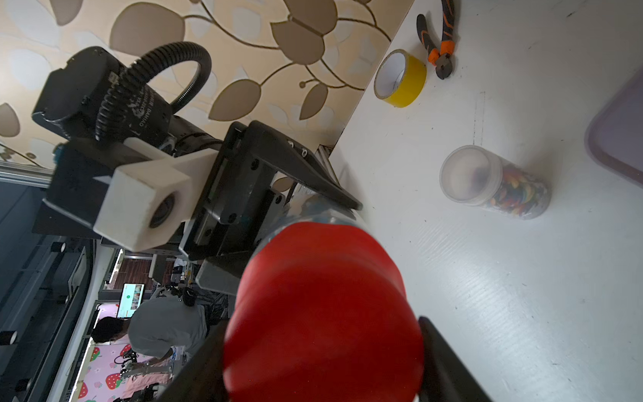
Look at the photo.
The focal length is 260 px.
The camera sees the red lid seen at (x=322, y=322) at a depth of 76 mm.
The camera sees the spot at pixel (x=83, y=218) at a depth of 101 mm.
The camera sees the spot at pixel (x=262, y=49) at a depth of 585 mm.
The camera sees the spot at pixel (x=153, y=233) at a depth of 109 mm.
The camera sees the spot at pixel (x=587, y=297) at a depth of 259 mm.
The camera sees the spot at pixel (x=285, y=67) at a depth of 622 mm.
The Euclidean distance from the red lid seen at (x=322, y=322) to the spot at pixel (x=587, y=297) measures 320 mm.
